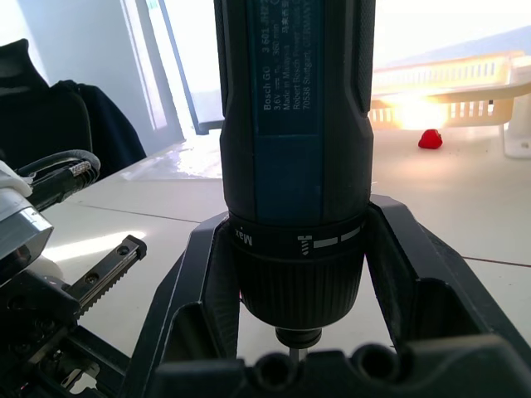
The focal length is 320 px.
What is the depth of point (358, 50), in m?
0.064
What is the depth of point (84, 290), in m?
0.140
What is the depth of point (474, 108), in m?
0.374
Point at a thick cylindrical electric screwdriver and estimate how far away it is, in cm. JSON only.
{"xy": [295, 57], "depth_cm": 6.2}
